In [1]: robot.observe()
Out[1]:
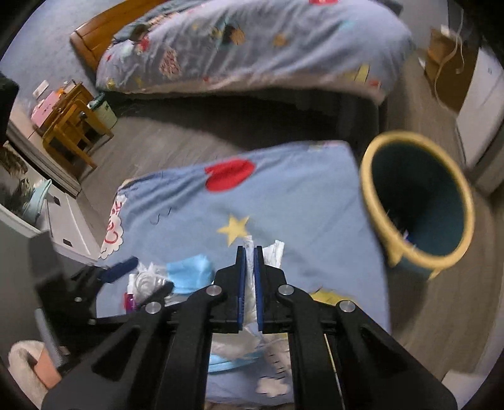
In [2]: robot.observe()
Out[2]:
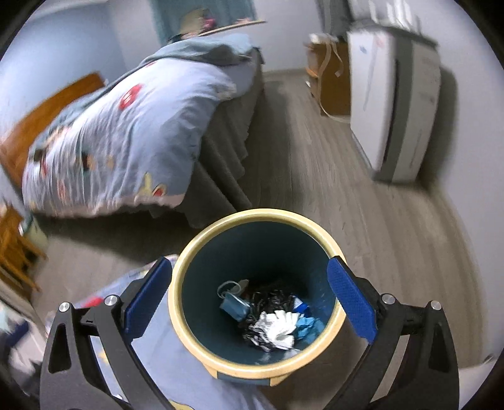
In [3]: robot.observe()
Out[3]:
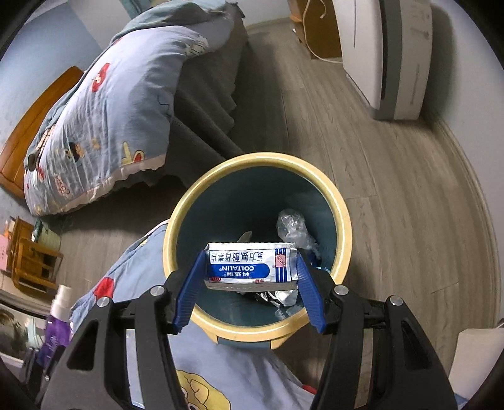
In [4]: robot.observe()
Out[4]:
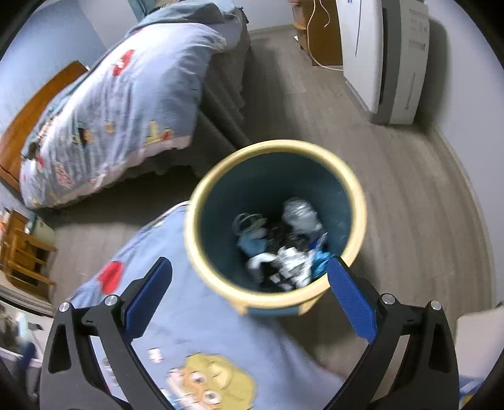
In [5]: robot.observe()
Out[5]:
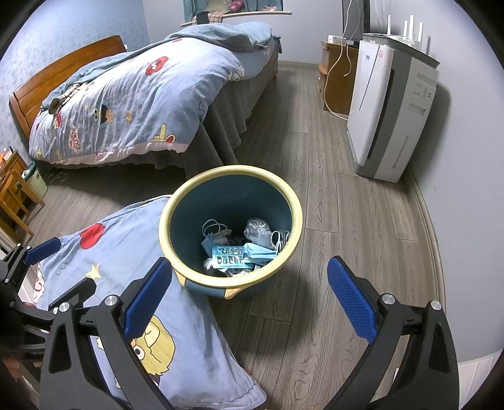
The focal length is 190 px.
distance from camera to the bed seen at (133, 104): 44 centimetres.
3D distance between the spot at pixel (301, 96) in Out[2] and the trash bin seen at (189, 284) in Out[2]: 170 centimetres.
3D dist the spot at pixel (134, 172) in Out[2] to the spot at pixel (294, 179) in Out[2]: 60 centimetres.
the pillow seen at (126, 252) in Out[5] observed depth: 34 centimetres.
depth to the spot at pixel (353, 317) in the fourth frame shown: 7 centimetres.
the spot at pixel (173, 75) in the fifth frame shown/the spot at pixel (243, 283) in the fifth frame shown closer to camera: The spot at pixel (243, 283) in the fifth frame shown.
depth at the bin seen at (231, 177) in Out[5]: 42 centimetres.
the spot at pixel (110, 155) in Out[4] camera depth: 43 centimetres.
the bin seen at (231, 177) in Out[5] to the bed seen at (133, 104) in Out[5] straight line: 39 centimetres.
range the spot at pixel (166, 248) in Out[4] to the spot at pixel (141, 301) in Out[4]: 26 centimetres.
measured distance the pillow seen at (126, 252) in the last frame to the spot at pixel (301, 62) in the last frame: 301 centimetres.
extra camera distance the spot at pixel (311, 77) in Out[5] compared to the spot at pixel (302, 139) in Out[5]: 82 centimetres.
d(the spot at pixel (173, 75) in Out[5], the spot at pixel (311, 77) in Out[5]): 202 centimetres.
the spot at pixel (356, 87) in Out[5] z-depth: 70 centimetres.
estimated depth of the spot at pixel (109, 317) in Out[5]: 5 centimetres.
